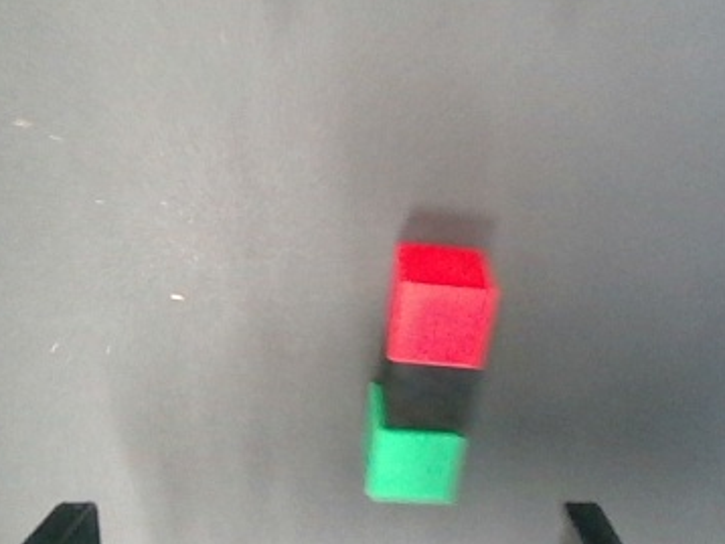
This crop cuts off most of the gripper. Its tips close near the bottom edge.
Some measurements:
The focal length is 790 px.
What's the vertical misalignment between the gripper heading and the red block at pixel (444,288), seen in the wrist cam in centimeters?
3.5 up
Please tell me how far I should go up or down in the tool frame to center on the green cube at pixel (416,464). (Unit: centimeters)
4.0 down
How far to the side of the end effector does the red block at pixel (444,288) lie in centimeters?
4.0 right
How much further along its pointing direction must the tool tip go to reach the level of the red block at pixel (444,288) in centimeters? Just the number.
11.9
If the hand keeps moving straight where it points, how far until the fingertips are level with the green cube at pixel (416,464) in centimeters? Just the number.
14.5
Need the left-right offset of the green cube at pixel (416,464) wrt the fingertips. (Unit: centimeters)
3.2 right
